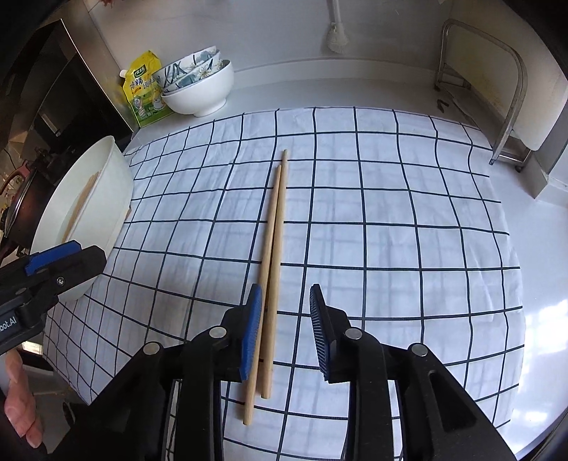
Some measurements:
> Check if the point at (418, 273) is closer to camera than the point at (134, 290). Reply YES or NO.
YES
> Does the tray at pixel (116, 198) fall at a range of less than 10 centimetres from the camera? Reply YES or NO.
NO
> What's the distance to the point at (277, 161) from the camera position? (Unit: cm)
The depth is 22.9 centimetres.
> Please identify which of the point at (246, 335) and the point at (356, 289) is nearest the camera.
The point at (246, 335).
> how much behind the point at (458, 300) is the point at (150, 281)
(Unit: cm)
About 6.3 centimetres further away.
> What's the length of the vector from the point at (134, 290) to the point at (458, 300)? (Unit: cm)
It comes to 31.2 centimetres.
